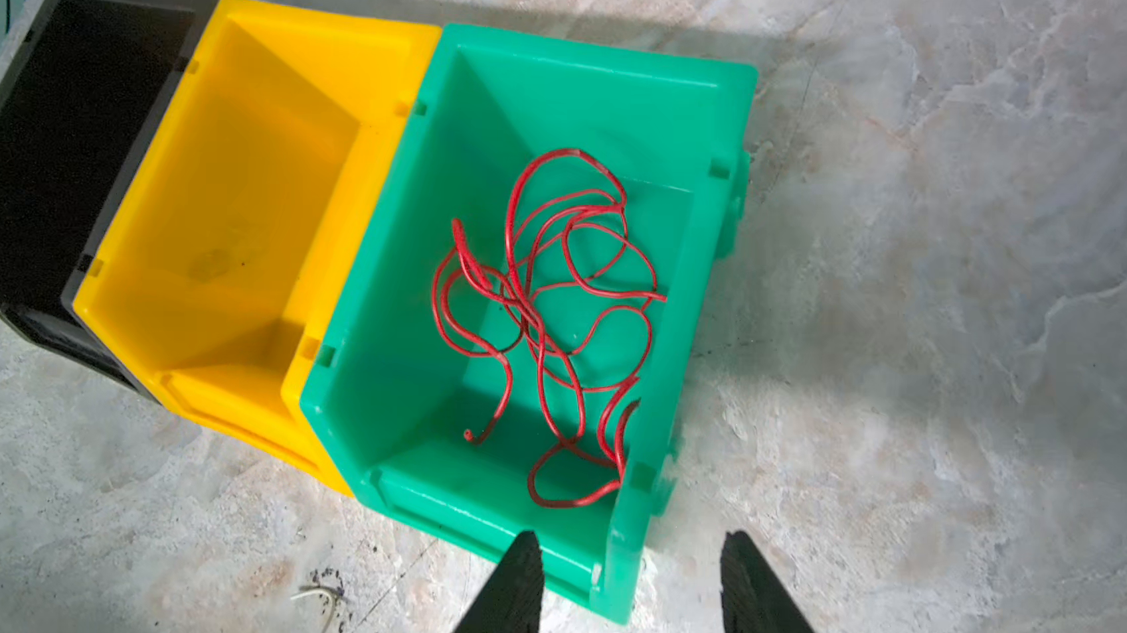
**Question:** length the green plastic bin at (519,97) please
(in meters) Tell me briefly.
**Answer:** About 0.182 metres, I think.

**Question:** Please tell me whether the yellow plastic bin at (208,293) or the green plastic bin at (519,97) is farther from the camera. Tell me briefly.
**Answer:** Looks like the yellow plastic bin.

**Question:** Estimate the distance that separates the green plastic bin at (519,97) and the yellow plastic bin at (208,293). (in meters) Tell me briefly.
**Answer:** About 0.175 metres apart.

